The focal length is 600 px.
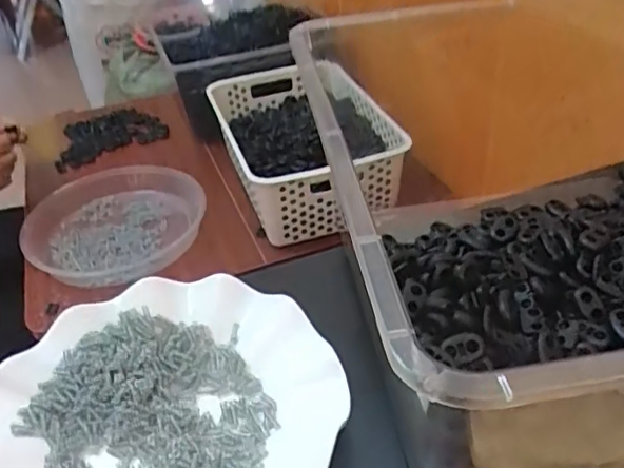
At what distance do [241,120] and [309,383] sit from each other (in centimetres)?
70.7

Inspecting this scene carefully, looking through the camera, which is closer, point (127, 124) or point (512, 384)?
point (512, 384)

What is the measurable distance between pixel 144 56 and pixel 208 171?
672 millimetres

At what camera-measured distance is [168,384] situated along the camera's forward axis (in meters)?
0.332

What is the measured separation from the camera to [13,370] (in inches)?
12.96

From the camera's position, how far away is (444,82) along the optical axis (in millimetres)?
915

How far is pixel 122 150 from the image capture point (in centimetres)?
105.0

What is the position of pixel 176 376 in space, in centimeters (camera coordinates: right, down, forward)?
(-7.6, 8.0, 33.5)

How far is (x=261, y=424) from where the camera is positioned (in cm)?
31.1

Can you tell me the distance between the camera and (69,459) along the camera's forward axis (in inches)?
11.85

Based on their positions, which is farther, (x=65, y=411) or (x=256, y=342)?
(x=256, y=342)

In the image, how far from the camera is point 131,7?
1.534 m

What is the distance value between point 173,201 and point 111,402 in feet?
1.856

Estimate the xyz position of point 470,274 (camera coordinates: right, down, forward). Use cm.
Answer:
(8.5, 2.2, 32.0)

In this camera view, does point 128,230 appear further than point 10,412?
Yes

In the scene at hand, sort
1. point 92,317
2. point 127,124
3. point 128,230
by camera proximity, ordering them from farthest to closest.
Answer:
point 127,124
point 128,230
point 92,317

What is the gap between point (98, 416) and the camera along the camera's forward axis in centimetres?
31.5

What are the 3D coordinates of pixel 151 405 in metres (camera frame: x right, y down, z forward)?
(-0.086, 0.091, 0.319)

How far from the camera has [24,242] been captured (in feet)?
2.521

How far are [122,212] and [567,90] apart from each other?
60.1cm

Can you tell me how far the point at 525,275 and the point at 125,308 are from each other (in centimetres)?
23.3

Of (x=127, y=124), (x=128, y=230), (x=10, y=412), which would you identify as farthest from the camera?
(x=127, y=124)

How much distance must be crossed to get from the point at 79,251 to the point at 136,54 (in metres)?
0.910
